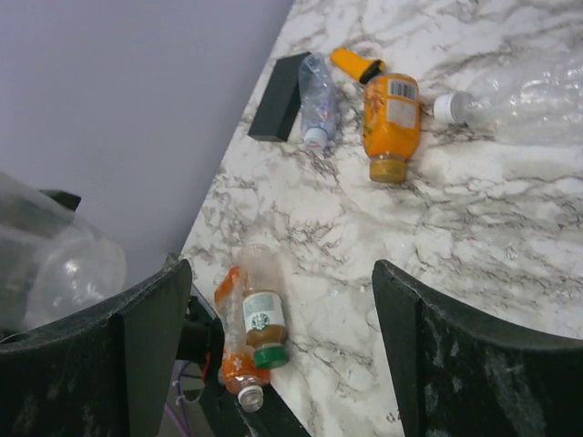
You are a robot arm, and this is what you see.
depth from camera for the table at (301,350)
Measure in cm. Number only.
45.4
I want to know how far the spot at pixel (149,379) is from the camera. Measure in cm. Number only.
10.6
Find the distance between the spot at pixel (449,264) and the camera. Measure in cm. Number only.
34.8
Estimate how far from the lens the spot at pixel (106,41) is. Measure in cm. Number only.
63.8
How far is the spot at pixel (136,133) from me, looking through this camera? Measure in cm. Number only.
71.1
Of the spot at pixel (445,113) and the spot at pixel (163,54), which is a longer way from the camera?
spot at pixel (163,54)
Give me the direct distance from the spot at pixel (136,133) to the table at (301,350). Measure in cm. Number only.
53.7
